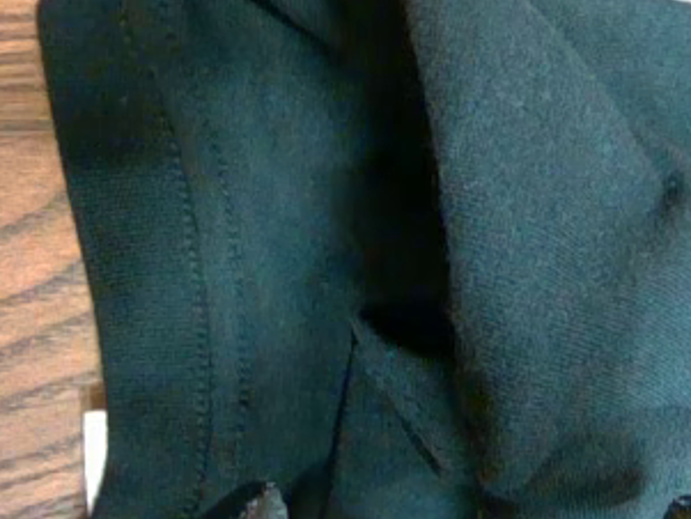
[INFO] distance camera to the point at x=42, y=210: 15 centimeters.
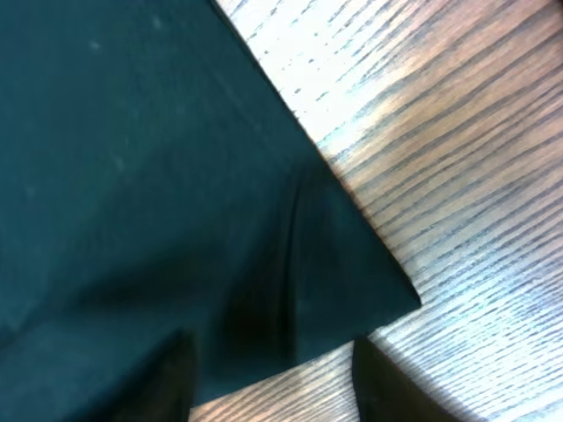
[INFO] distance camera to the point at x=379, y=148: 16 centimeters.
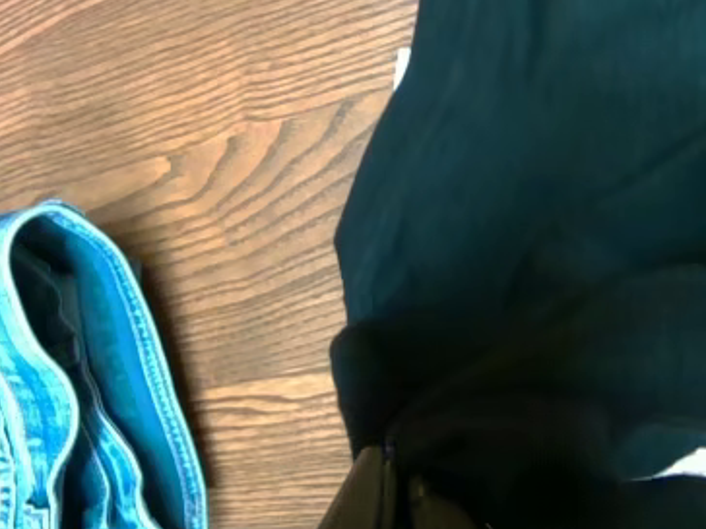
[INFO] distance camera to the point at x=514, y=283: 26 centimeters.
